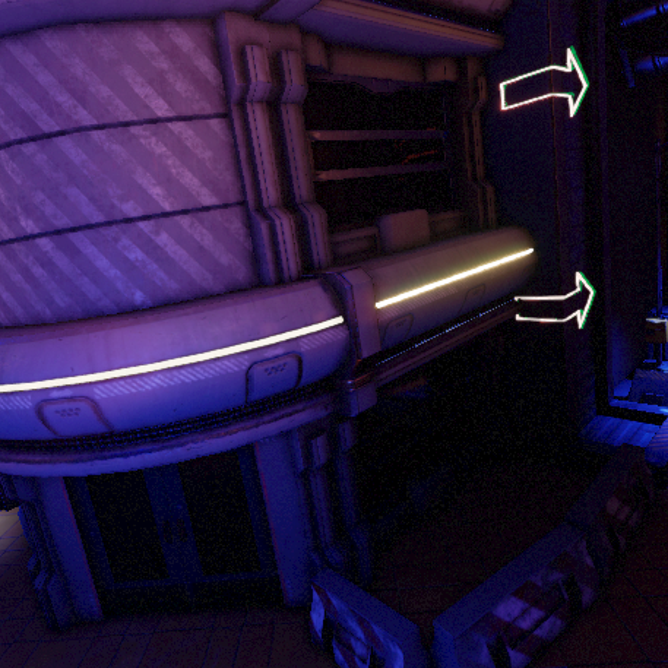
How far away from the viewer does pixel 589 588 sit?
20.8ft

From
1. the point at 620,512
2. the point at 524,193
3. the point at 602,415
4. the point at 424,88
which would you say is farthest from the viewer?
the point at 602,415

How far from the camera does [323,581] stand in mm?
6095

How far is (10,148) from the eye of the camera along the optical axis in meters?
4.76

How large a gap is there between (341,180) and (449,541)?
19.6ft

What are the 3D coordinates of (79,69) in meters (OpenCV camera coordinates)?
(-2.66, -2.76, 4.60)

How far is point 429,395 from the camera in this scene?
893cm

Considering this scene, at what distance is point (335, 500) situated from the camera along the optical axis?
22.5ft

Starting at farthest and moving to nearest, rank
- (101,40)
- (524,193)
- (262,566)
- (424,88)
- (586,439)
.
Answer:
(586,439)
(524,193)
(424,88)
(262,566)
(101,40)

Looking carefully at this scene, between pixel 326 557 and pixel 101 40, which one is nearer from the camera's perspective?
pixel 101 40

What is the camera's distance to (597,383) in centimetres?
1082

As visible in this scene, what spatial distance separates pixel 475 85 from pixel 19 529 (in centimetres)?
1261

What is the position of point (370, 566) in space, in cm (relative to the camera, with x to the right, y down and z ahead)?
(50, 343, 709)

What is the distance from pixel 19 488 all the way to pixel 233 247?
460cm

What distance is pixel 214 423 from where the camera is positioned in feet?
17.1

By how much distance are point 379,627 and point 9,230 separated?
6.16 metres

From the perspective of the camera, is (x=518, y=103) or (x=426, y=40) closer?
(x=426, y=40)

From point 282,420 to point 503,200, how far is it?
20.3 feet

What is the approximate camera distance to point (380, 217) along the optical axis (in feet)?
24.0

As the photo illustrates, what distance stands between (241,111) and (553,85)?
5.51m

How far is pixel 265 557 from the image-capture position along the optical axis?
6764mm

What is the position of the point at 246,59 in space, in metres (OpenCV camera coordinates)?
(-0.98, -3.03, 5.00)

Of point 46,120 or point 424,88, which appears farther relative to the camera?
point 424,88
